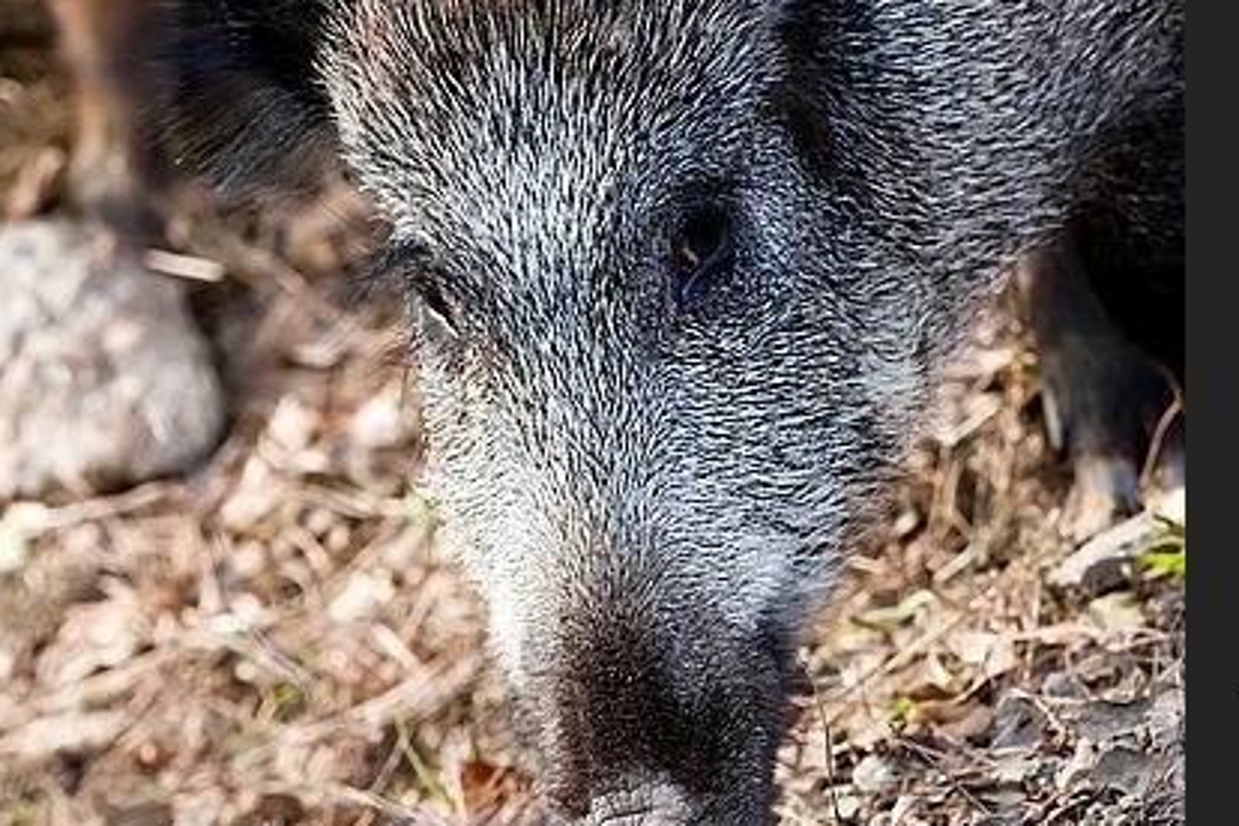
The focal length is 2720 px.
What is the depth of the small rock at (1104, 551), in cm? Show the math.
Edge pixels: (1060, 591), (1168, 522)
Real span ~ 22.2 cm
Span in the image = sqrt((1168 - 1060)**2 + (591 - 522)**2) = 128 px
Depth = focal length * real span / span in the image = 2720 * 22.2 / 128 = 471.8 cm
